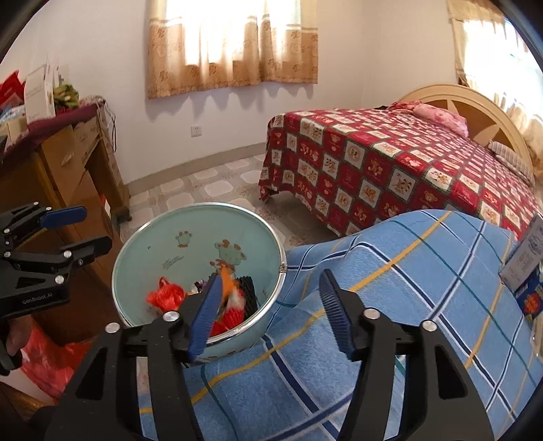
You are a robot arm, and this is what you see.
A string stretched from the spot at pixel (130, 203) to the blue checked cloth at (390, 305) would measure 1.694m.
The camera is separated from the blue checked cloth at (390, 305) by 0.163m.
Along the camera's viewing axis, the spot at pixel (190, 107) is 1.340m out.
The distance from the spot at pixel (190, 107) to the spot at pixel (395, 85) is 2.306m.
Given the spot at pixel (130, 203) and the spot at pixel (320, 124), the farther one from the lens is the spot at pixel (130, 203).
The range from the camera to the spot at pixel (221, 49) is 1.099m.
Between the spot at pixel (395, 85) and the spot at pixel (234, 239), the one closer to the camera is the spot at pixel (234, 239).
